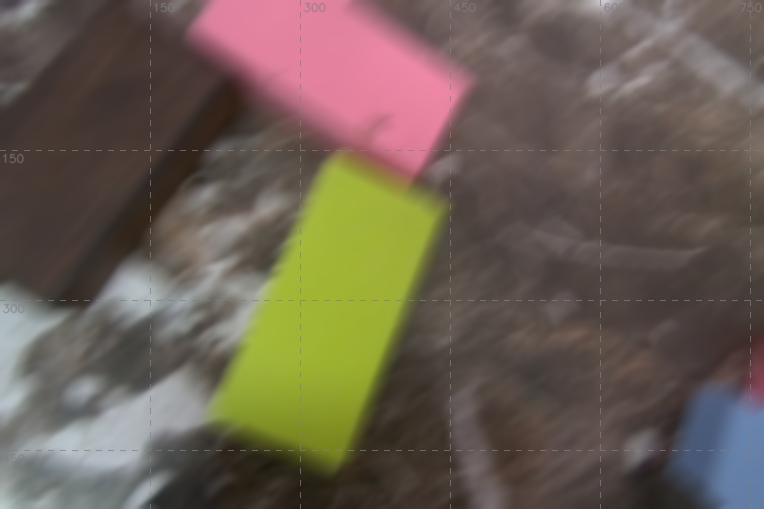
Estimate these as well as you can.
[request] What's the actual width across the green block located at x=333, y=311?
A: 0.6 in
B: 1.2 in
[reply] B
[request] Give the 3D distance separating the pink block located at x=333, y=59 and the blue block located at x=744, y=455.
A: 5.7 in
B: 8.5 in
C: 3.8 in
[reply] A
